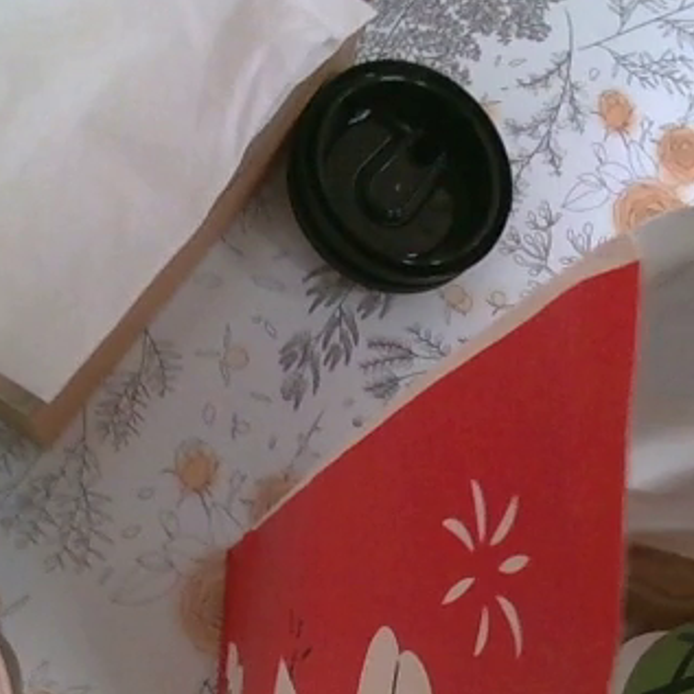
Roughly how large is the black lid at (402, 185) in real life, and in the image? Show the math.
Physical span ≈ 8.8 cm
Edges: (335, 80), (459, 274)
Span in the image = √((459 - 335)² + (274 - 80)²) = 230 px
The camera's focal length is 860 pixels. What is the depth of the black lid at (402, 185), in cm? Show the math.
Depth = focal length × physical span / span in the image = 860 × 8.8 / 230 = 32.9 cm
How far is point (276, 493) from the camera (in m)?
0.34
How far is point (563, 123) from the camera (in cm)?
39.5
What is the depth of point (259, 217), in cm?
35.7
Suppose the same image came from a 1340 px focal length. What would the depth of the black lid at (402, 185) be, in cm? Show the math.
Depth = focal length × physical span / span in the image = 1340 × 8.8 / 230 = 51.3 cm
